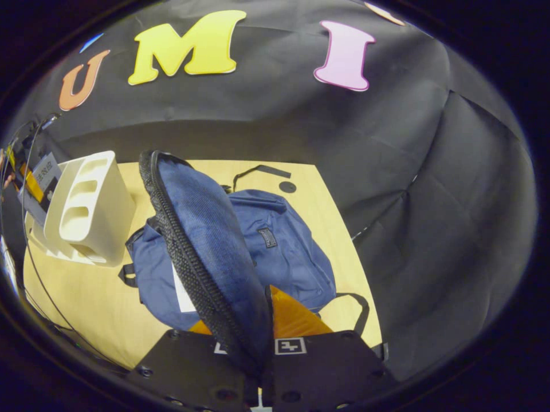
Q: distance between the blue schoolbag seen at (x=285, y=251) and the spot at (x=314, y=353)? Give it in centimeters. 33.6 cm
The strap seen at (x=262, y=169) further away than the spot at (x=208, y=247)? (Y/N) Y
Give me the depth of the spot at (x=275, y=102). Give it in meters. 0.498 m
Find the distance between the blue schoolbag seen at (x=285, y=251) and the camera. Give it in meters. 0.385 m
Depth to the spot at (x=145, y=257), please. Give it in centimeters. 31.6 cm
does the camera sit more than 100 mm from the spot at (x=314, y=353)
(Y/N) N
